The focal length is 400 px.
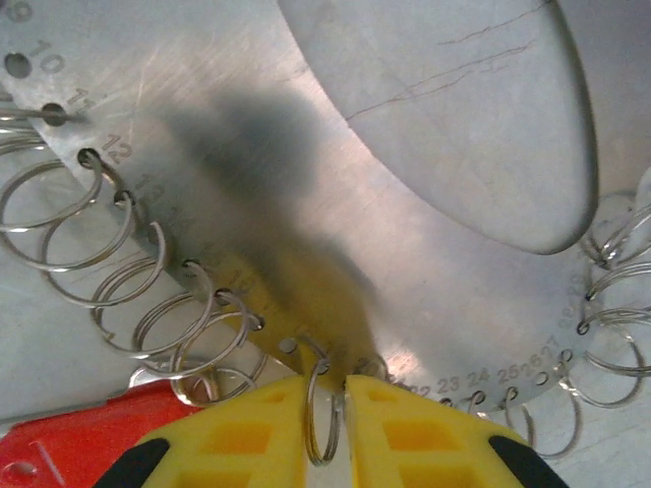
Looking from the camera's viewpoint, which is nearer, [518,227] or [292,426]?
[292,426]

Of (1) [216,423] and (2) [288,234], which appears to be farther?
(2) [288,234]

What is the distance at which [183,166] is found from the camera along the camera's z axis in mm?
84

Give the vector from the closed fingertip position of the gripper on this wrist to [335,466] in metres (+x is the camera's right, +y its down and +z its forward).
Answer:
(0.002, 0.025, 0.016)

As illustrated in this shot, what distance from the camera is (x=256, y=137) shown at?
0.279ft

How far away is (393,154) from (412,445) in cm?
6.0

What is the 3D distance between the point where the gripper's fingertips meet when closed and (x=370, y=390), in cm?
1.6

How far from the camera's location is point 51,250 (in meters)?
0.083

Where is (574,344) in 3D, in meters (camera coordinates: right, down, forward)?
(0.073, 0.028, 0.114)

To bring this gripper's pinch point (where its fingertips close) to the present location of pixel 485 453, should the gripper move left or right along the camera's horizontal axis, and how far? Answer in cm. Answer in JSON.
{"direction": "right", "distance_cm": 2.3}

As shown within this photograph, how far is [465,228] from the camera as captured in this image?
99 mm

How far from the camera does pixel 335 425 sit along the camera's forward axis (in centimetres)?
9.9

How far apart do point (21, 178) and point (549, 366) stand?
0.455 ft

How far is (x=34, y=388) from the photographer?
89mm

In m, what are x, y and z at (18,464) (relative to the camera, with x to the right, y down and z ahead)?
(-0.067, 0.049, 0.088)

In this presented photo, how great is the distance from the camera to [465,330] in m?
0.106

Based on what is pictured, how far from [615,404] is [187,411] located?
0.405 feet

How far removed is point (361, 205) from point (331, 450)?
59 mm

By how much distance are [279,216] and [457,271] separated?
4.7cm

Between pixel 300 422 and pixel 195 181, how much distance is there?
0.174 ft

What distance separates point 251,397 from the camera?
7.9cm

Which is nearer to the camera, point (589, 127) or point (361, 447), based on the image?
point (361, 447)

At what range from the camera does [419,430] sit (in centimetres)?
7.1

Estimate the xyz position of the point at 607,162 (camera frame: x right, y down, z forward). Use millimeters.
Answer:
(74, -21, 102)

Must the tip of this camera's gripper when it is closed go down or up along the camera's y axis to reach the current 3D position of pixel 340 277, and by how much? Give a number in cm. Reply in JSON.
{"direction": "up", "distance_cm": 2.7}
